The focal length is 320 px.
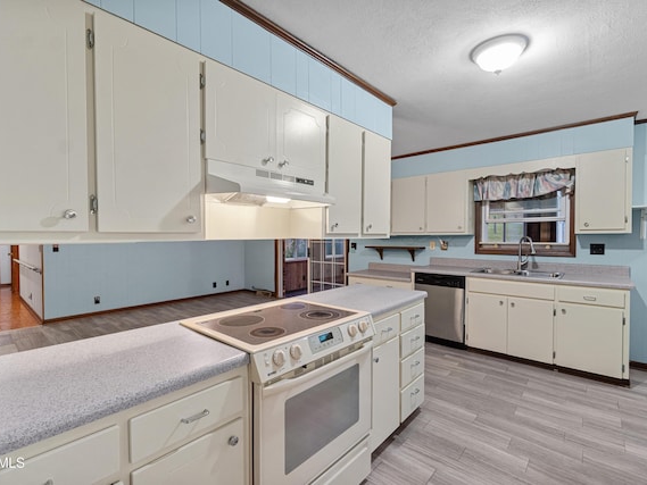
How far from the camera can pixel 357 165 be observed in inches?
96.7

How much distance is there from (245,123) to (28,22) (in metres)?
0.82

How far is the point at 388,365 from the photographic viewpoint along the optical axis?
2052mm

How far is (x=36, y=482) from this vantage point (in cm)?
82

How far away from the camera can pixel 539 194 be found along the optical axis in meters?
3.59

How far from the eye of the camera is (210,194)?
1.57m

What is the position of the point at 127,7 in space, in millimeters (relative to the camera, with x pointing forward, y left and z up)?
(1267, 760, 916)

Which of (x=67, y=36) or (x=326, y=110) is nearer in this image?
(x=67, y=36)

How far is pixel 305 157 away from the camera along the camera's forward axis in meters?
2.02

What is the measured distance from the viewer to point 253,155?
170 cm

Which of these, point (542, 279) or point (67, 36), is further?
point (542, 279)

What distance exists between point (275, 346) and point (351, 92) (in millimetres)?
1952

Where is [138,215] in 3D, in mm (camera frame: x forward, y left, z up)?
(1307, 743, 110)

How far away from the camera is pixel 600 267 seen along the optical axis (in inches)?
131

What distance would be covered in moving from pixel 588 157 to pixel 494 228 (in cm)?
120

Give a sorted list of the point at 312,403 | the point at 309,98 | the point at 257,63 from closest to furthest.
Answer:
the point at 312,403 < the point at 257,63 < the point at 309,98

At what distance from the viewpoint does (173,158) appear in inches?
54.9

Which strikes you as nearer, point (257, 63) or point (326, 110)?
point (257, 63)

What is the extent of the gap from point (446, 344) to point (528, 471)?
79.4 inches

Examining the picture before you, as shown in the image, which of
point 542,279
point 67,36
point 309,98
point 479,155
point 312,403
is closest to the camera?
point 67,36

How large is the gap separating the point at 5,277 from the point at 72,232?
976 centimetres

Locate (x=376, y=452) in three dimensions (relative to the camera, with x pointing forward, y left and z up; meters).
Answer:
(2.06, -0.34, -1.35)

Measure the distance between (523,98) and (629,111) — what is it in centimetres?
120
